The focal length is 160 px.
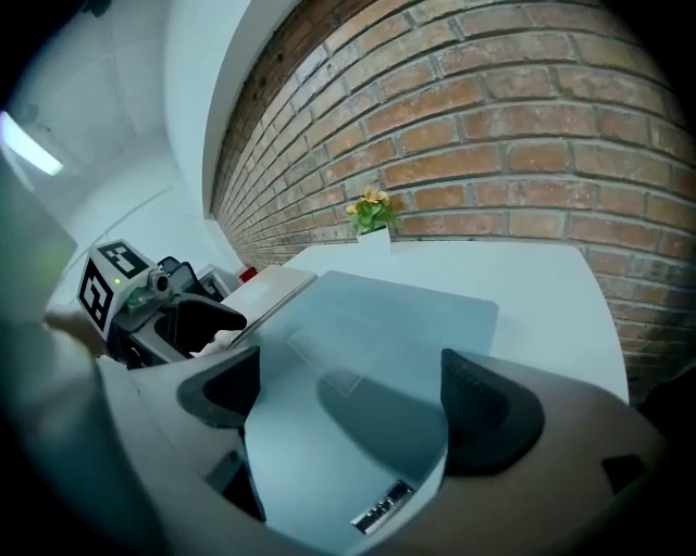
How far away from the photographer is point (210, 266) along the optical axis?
1821mm

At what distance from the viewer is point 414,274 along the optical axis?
11.37 inches

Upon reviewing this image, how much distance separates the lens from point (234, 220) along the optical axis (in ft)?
4.366

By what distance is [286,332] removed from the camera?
0.601 feet

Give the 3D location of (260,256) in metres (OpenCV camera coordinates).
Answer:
(-0.786, -0.142, 1.371)

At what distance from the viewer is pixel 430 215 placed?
0.326 meters

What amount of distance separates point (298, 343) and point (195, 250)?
2.921 metres

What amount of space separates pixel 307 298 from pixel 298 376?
123 mm

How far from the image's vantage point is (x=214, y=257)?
2.158 meters

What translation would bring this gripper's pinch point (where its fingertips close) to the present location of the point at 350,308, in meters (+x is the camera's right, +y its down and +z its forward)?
(0.010, -0.012, 0.077)

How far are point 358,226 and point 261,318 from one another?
0.258m

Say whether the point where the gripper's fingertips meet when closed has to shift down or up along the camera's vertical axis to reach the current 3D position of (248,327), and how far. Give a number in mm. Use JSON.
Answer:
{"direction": "down", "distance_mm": 29}

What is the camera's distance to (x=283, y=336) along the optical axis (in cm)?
18.0

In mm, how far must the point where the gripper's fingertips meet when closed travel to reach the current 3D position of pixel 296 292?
176

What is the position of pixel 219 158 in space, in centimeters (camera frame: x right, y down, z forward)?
(-84.1, -75.0, 77.6)

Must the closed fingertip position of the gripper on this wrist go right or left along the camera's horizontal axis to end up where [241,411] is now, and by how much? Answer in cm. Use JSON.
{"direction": "left", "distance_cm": 5.1}

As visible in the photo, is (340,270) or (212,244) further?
(212,244)

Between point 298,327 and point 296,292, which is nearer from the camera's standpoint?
point 298,327

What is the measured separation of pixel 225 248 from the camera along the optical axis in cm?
222.9

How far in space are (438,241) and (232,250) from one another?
2.841m

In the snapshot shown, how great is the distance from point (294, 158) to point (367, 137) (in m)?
0.280

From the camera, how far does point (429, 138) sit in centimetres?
23.2

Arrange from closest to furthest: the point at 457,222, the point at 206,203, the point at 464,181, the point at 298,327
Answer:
the point at 298,327 < the point at 464,181 < the point at 457,222 < the point at 206,203

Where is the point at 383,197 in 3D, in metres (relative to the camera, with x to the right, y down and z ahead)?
(0.070, -0.150, 0.305)

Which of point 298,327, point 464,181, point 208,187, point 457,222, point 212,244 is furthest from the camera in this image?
point 212,244

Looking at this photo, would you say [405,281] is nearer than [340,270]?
Yes

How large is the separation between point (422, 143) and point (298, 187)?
42.9cm
